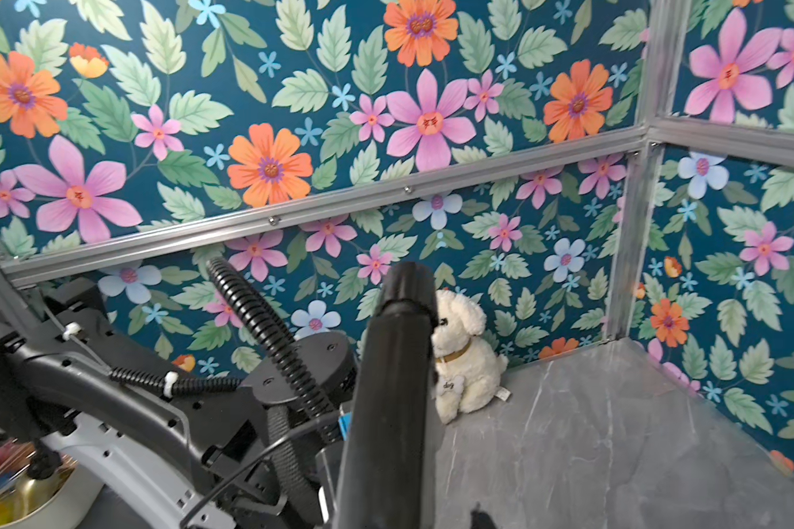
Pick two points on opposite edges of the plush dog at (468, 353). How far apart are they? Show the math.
Real span ≈ 20.5 cm
Endpoints: (463, 294), (473, 412)
Span in the image = √((473 - 463)² + (412 - 294)²) = 118 px
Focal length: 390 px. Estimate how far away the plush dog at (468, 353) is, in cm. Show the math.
Distance from the camera = focal length × real span / span in the image = 390 × 20.5 / 118 = 67.8 cm
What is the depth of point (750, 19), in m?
0.49
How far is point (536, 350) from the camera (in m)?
0.85
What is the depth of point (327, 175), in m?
0.59
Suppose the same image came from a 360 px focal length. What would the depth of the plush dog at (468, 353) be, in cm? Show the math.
Distance from the camera = focal length × real span / span in the image = 360 × 20.5 / 118 = 62.5 cm
